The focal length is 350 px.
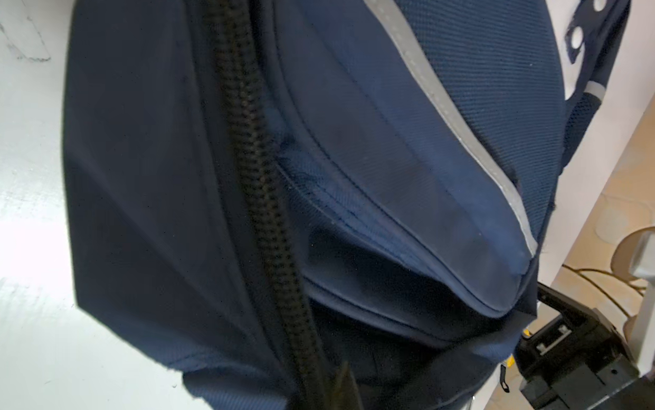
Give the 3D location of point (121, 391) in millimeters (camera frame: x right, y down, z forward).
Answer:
(-130, 109, 226)

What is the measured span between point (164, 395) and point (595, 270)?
0.74 m

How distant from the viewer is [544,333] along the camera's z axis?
11.60 inches

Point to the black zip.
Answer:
(252, 145)

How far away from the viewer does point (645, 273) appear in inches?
10.37

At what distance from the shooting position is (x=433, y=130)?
11.5 cm

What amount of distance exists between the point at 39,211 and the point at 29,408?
110mm

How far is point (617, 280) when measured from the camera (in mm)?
640

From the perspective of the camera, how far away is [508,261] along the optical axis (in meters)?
0.17

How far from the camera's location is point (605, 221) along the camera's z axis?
0.67 m

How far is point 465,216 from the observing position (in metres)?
0.14

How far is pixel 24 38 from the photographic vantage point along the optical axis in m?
0.14

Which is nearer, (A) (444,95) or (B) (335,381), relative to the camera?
(B) (335,381)

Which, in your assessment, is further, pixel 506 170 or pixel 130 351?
pixel 130 351

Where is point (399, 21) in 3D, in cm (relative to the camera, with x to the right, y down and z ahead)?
(2.0, -4.8, 9.7)

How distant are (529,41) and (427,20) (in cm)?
7.1

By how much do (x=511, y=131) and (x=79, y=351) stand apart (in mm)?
249

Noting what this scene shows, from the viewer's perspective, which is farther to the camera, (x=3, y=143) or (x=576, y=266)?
(x=576, y=266)
